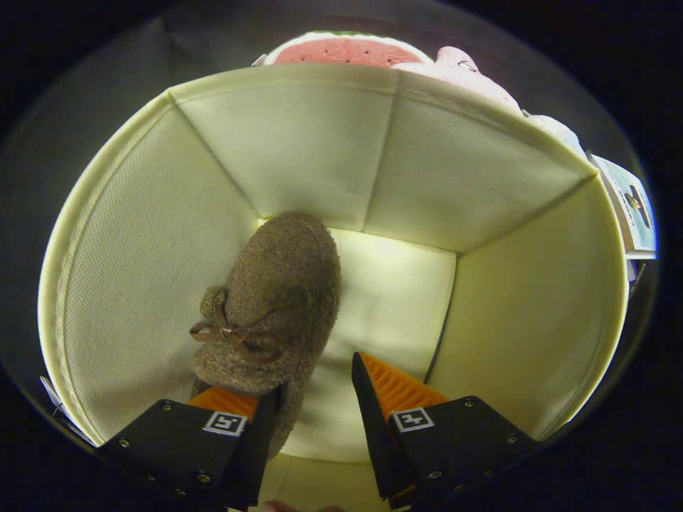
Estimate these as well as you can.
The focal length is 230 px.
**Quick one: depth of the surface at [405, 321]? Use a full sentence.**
The surface at [405, 321] lies at roughly 18.6 cm from the camera.

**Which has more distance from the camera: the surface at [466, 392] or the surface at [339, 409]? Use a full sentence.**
Measured from the camera, the farther of the surface at [339, 409] and the surface at [466, 392] is the surface at [339, 409].

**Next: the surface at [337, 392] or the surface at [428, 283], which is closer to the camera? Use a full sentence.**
Depth-wise, of the surface at [337, 392] and the surface at [428, 283], the nearer is the surface at [337, 392].

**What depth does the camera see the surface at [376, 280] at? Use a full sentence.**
The distance between the lens and the surface at [376, 280] is 19.5 cm.

